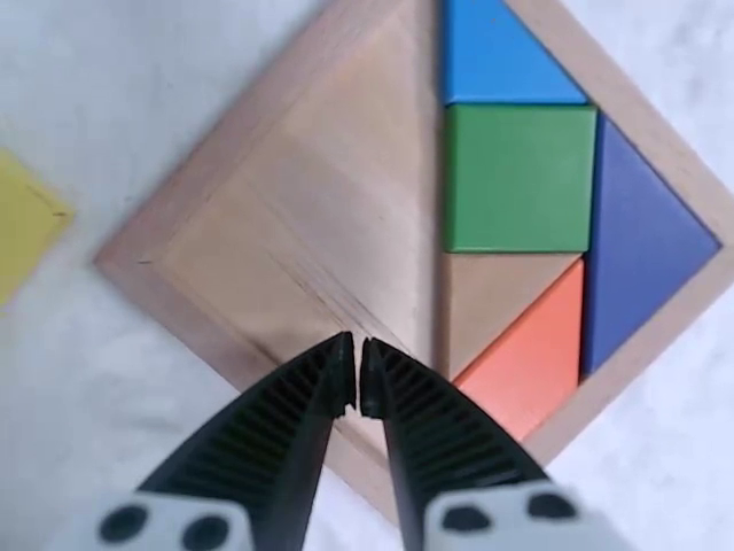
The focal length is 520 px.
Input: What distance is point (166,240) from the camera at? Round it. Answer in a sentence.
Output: From the lens, point (166,240) is about 13 cm away.
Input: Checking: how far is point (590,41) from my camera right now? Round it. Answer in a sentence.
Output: In this image, the depth of point (590,41) is roughly 12 cm.
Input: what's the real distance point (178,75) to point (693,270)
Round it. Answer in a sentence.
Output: Measured in 3D, the distance from point (178,75) to point (693,270) is 14 cm.
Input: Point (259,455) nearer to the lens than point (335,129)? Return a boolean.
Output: true
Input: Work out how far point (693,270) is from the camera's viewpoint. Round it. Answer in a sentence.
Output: From the viewpoint of this photo, point (693,270) is 13 cm away.
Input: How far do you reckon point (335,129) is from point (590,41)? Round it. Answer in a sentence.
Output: The estimated distance from point (590,41) to point (335,129) is 6 cm.
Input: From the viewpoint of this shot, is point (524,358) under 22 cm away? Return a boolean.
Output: true
